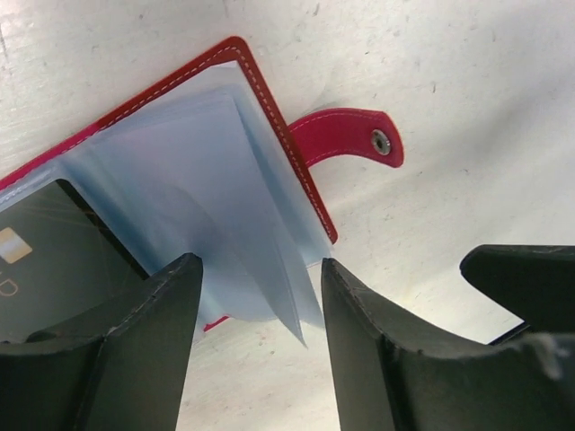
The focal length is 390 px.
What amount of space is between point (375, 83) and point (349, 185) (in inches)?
1.85

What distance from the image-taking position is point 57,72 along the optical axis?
0.118 m

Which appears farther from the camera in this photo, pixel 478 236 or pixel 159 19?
pixel 478 236

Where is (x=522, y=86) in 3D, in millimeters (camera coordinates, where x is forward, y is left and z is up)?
(211, -125, 69)

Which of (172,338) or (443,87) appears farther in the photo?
(443,87)

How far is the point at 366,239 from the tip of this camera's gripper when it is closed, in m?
0.078

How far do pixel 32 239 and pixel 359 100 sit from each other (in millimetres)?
137

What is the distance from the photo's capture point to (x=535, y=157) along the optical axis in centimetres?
24.1

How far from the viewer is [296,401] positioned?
240 mm

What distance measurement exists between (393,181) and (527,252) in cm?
8.2

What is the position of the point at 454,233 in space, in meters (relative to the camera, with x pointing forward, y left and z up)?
(0.237, -0.100, -0.011)

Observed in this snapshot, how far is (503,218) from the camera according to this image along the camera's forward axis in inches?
9.96

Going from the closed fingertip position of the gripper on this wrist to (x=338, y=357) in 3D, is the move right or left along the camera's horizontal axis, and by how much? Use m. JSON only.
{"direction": "right", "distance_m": 0.025}

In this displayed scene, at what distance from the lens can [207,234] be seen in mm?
144

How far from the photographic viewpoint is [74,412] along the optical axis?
0.058 meters

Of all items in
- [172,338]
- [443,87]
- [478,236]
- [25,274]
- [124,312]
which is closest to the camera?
[124,312]

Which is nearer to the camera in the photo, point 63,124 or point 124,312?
point 124,312

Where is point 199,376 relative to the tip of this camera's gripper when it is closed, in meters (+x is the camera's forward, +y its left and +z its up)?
(0.048, 0.034, -0.064)

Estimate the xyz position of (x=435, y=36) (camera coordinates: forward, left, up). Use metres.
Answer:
(0.174, -0.065, 0.079)

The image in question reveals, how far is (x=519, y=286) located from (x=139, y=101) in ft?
0.471

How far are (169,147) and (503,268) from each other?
11.8 centimetres

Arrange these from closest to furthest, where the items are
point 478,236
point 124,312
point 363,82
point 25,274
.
point 124,312 → point 25,274 → point 363,82 → point 478,236

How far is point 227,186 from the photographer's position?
136mm

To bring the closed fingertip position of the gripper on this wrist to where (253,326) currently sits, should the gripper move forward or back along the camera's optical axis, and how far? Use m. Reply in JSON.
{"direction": "forward", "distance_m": 0.050}

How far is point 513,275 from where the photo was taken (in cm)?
13.2

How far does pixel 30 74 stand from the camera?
11.6 cm

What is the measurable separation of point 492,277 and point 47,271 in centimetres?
15.5
